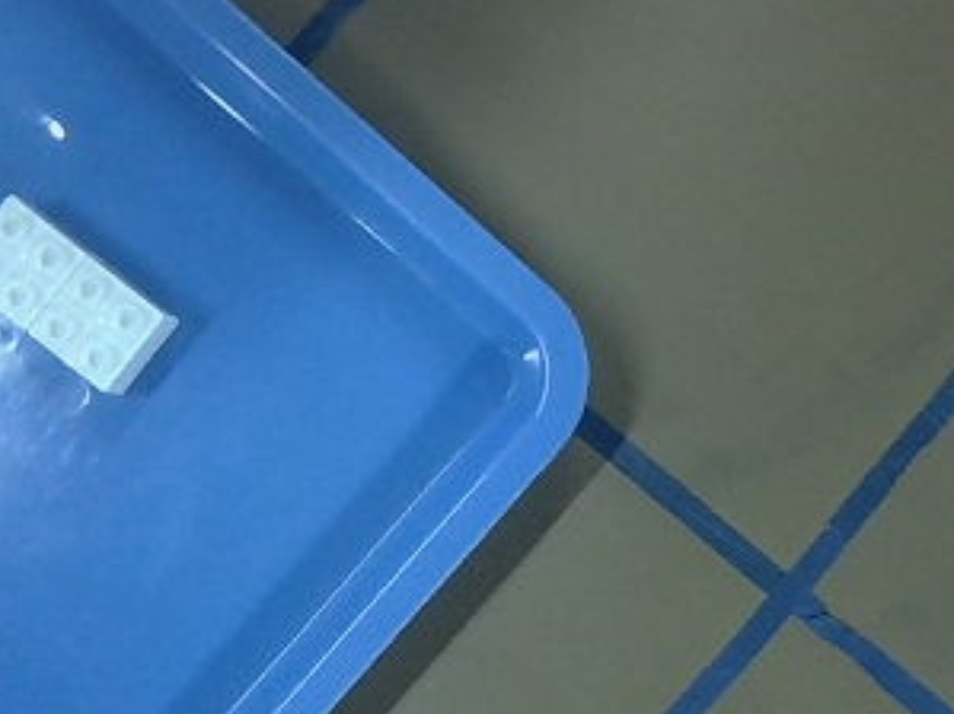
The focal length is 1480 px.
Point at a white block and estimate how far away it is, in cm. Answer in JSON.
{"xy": [81, 310], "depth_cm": 48.0}
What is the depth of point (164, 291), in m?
0.502
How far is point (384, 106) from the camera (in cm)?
50.3
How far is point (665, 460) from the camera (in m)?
0.505
